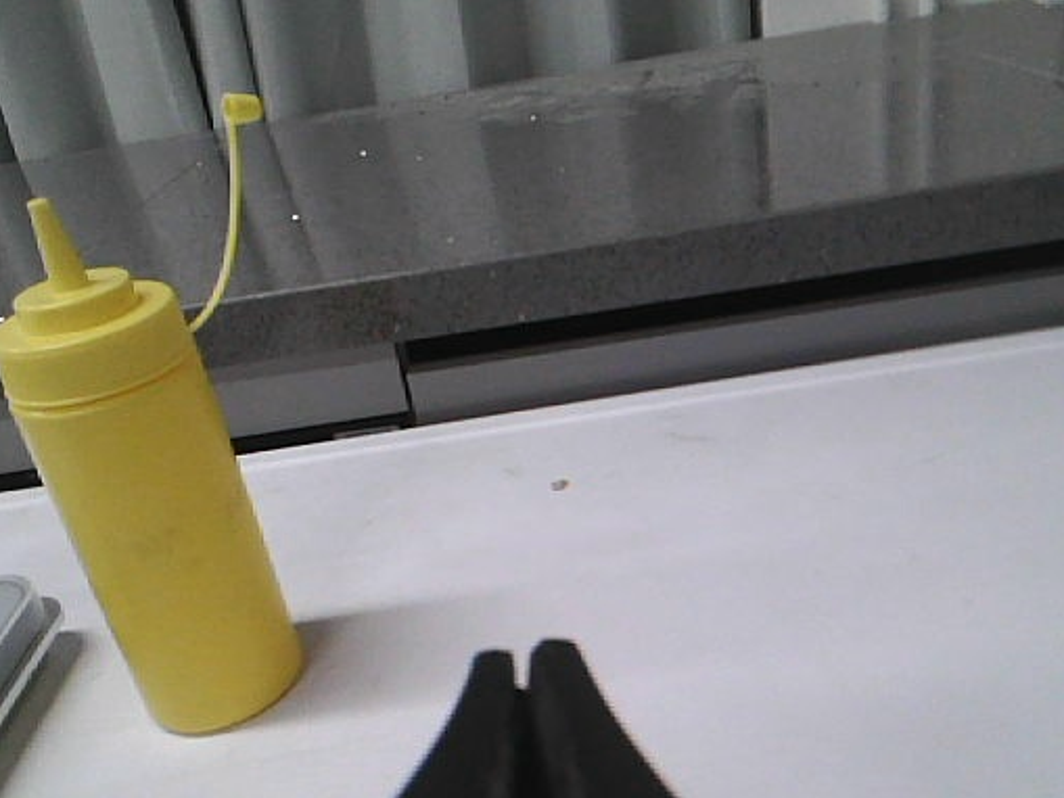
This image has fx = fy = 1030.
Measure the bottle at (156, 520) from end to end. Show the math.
Real span ~ 19.9 cm
Opposite edges: (38, 198), (231, 724)
Apparent span = sqrt((231 - 38)**2 + (724 - 198)**2) = 560 px
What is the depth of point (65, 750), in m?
0.40
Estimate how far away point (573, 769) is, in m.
0.09
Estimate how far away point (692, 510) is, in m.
0.48
